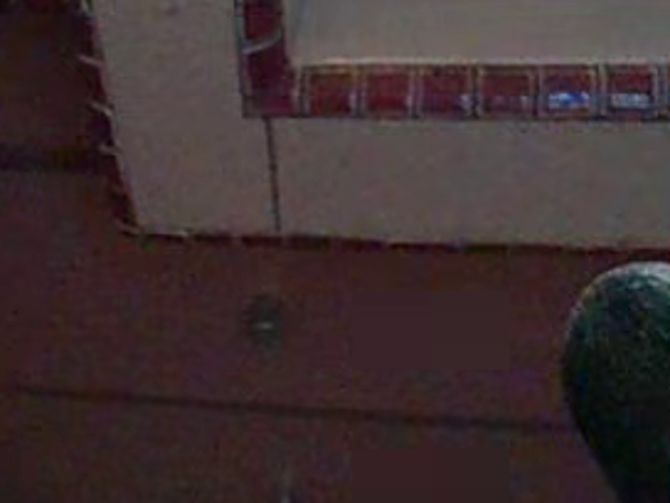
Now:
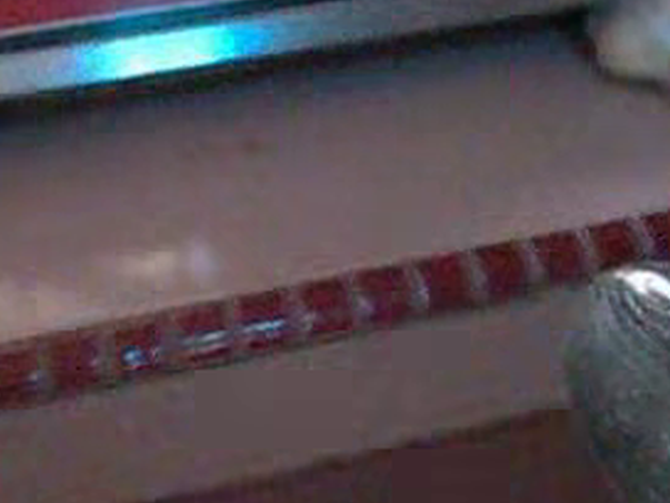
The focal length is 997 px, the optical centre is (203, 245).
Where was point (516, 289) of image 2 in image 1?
out of view
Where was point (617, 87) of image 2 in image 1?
out of view
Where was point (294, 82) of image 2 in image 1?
out of view
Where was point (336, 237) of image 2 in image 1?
out of view
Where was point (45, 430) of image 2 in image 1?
out of view
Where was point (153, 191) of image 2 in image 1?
out of view
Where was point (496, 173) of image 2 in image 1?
out of view
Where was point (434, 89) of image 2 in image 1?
out of view
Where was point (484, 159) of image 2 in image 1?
out of view
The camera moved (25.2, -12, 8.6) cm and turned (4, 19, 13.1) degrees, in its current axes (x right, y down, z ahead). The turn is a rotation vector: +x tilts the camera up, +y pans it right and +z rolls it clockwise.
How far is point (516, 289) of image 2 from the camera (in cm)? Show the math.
Same point in image 1: out of view, so can't triangulate
Depth ≈ 30.6 cm
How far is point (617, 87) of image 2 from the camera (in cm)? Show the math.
Same point in image 1: out of view, so can't triangulate
Depth ≈ 37.3 cm
